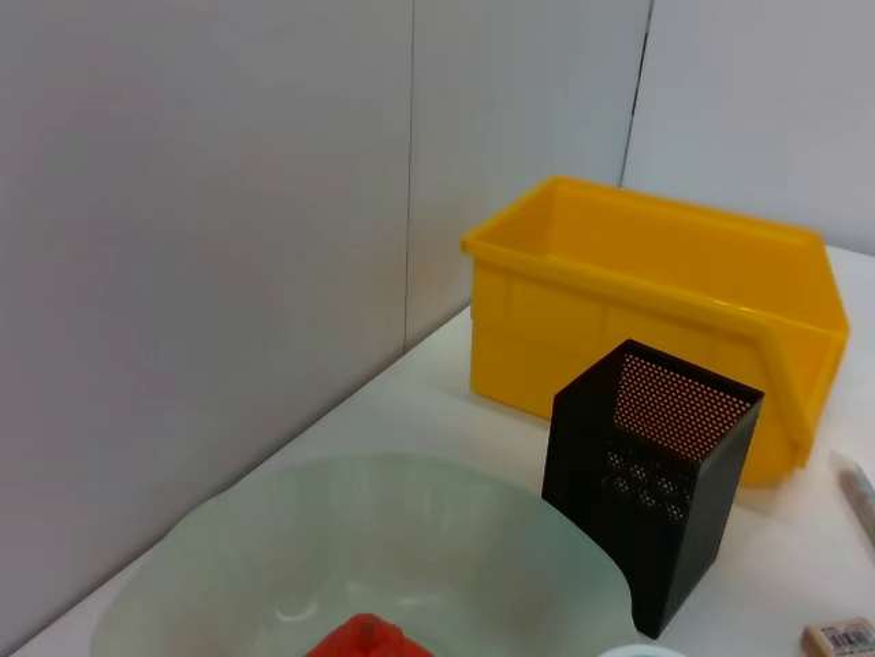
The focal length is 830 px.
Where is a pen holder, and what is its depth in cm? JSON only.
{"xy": [650, 494], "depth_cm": 36.5}
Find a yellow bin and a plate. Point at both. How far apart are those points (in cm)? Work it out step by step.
Yellow bin: pixel (644, 301), depth ≈ 45.5 cm
Plate: pixel (412, 534), depth ≈ 41.4 cm
Offset in the image plane ≈ 17.2 cm
Depth offset = 45.5 - 41.4 = 4.1 cm
Distance = √(offset in the image plane² + depth offset²) = √(17.2² + 4.1²) = 17.7 cm
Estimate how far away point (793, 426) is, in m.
0.446
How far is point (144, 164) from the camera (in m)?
0.364
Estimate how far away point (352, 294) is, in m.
0.533
